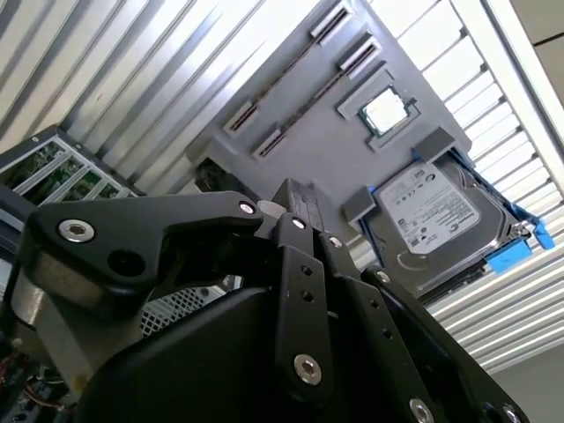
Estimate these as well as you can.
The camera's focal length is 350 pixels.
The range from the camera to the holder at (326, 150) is 349 millimetres.
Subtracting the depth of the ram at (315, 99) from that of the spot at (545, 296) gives 152 millimetres.
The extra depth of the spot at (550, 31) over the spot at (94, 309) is 262 millimetres.
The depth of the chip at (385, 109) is 318 millimetres.
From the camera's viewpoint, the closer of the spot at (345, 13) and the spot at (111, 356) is the spot at (111, 356).
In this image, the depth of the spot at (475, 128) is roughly 348 millimetres.
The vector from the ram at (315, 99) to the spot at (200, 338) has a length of 288 millimetres.
